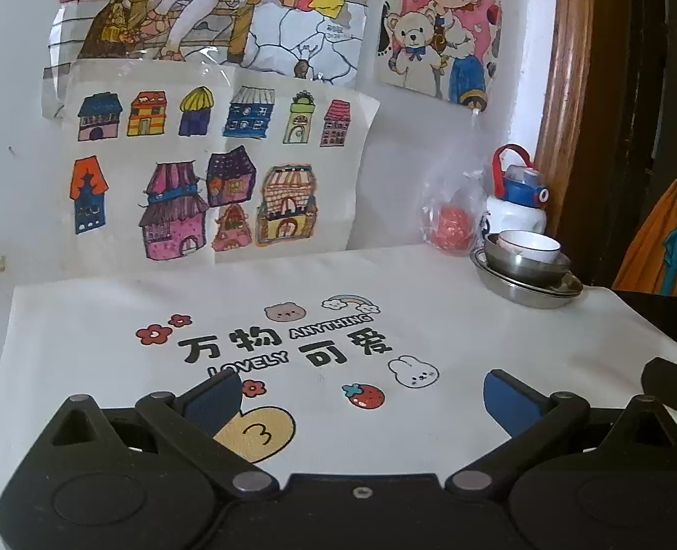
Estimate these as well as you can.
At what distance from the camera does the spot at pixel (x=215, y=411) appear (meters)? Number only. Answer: 0.111
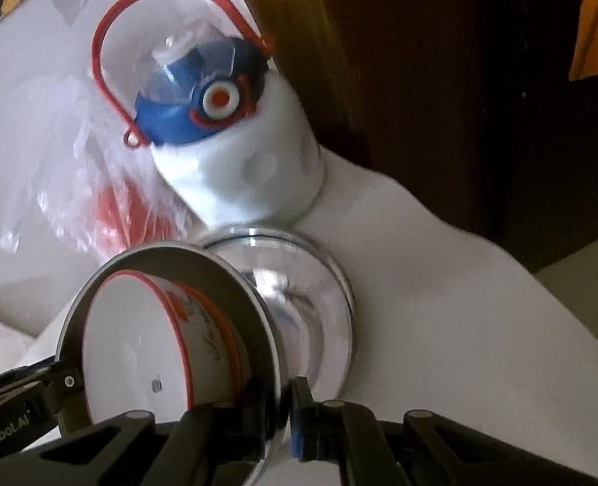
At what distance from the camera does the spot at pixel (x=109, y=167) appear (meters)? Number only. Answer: 0.284
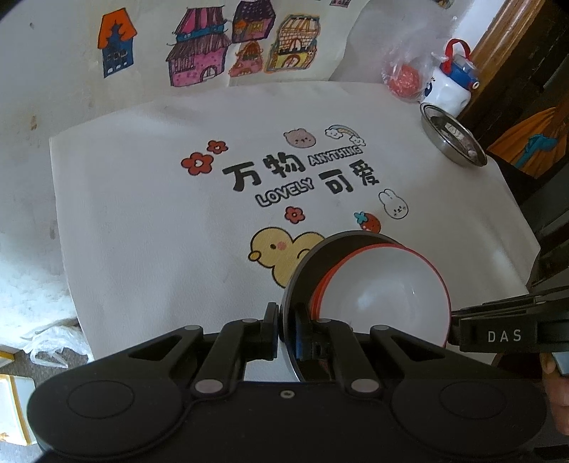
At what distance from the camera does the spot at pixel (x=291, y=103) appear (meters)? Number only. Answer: 0.331
